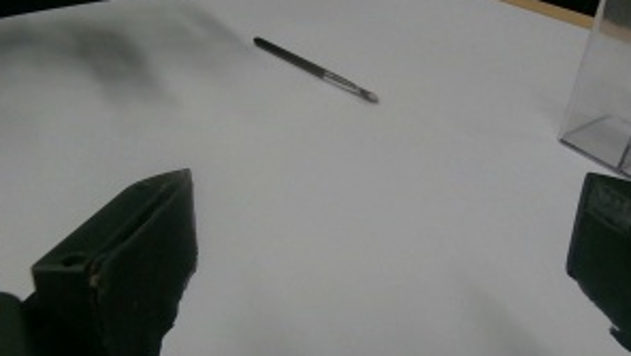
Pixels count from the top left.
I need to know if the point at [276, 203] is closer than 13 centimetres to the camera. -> no
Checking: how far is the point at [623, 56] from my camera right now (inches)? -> about 9.1 inches
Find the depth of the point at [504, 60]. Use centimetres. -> about 38.4 centimetres
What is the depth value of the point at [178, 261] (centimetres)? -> about 8.4 centimetres
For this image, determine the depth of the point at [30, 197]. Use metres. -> about 0.262 metres
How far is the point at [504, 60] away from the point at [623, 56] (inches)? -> about 6.2 inches
